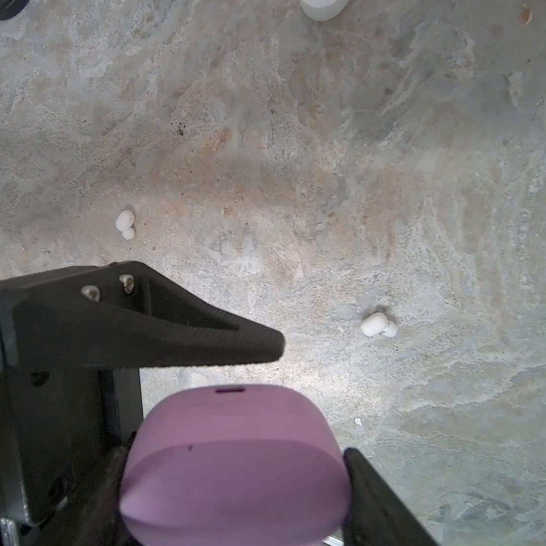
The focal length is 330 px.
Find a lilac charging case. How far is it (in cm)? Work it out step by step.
Position in the image: (232, 450)
Edges: (125, 467), (346, 467)
Size in the image = 346 - 125 = 221 px
True size ≈ 5.3 cm
Depth = focal length × true size / size in the image = 330 × 5.3 / 221 = 7.9 cm
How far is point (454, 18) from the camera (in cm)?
23.3
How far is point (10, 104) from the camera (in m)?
0.38
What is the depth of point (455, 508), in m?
0.28
